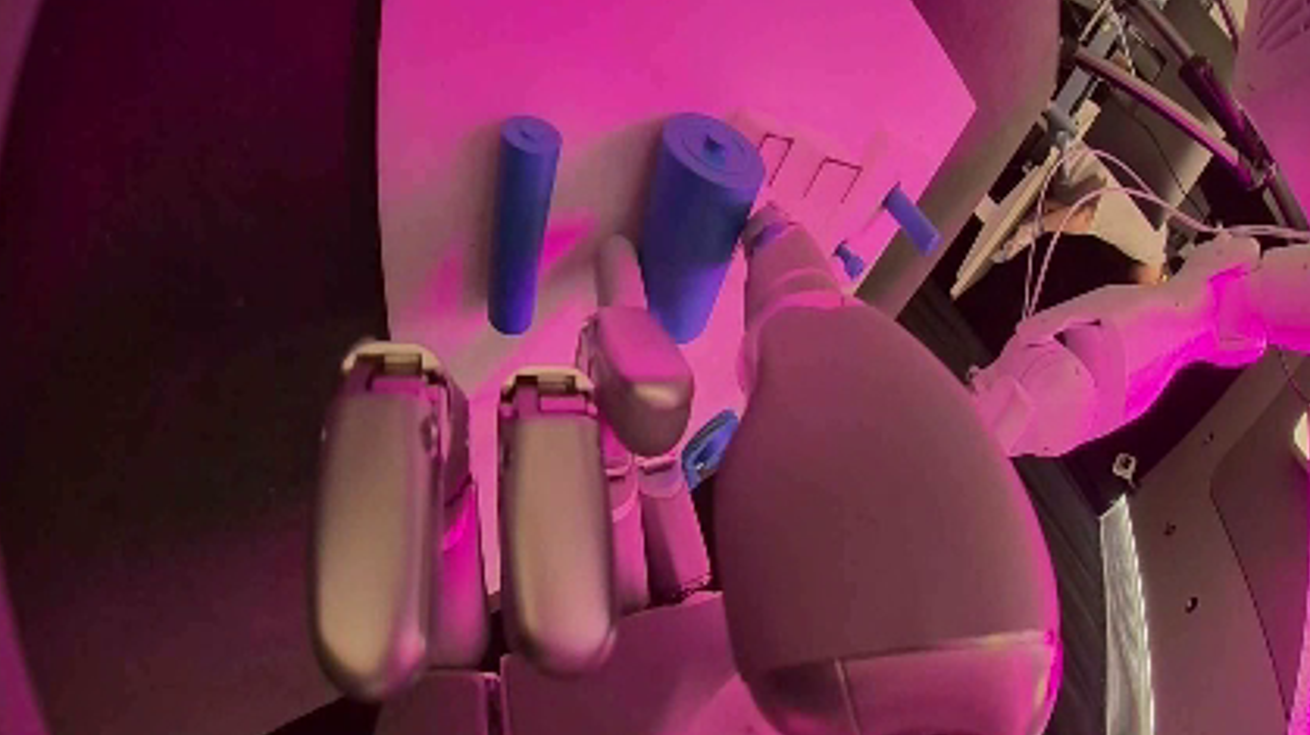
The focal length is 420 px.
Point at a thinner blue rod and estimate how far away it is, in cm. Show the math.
Location: (520, 220)
Edges: (503, 333), (534, 116)
Size in the image = sqrt((534 - 503)^2 + (333 - 116)^2) = 219 px
Physical size: about 5.1 cm
Distance = focal length * physical size / size in the image = 420 * 5.1 / 219 = 9.8 cm
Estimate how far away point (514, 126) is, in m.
0.088
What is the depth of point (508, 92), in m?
0.086
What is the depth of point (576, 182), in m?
0.117
